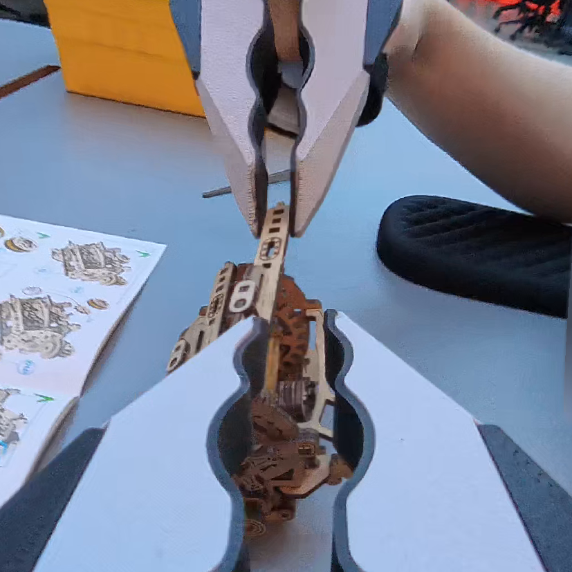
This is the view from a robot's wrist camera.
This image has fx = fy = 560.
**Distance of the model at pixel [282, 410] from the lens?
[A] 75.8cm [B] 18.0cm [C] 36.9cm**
[B] 18.0cm

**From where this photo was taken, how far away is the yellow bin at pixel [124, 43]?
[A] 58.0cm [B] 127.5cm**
[A] 58.0cm

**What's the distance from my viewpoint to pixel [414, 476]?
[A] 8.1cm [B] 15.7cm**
[A] 8.1cm

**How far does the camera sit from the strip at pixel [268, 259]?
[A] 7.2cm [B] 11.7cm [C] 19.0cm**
[C] 19.0cm

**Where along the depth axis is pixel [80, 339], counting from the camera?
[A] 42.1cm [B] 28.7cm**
[B] 28.7cm

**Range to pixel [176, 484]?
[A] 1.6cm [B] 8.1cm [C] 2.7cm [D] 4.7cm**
[B] 8.1cm

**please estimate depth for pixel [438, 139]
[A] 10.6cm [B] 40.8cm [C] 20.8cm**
[B] 40.8cm

